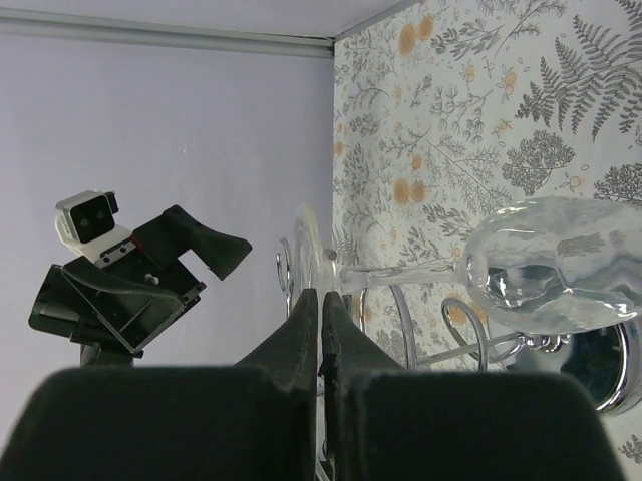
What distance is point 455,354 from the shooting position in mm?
467

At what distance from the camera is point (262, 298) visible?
2.853ft

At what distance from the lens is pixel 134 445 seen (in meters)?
0.030

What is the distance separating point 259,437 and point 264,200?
0.794m

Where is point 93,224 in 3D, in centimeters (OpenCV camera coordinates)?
(-23.2, -2.0, 39.2)

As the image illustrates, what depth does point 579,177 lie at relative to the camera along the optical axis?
32.4 centimetres

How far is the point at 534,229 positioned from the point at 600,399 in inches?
8.93

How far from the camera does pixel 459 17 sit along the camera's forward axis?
428 millimetres

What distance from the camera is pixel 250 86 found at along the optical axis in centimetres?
74.4

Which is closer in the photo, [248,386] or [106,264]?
[248,386]

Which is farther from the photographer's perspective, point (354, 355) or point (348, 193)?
point (348, 193)

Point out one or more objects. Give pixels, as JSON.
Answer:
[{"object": "wine glass", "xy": [550, 263]}]

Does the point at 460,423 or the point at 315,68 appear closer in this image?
the point at 460,423

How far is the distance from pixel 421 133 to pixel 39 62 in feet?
1.990

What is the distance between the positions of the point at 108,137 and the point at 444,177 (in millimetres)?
571

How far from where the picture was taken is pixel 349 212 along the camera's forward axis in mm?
730

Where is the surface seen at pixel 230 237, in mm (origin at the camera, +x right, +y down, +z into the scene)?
(-97, -7, 404)

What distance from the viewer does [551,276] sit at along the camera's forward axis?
168mm
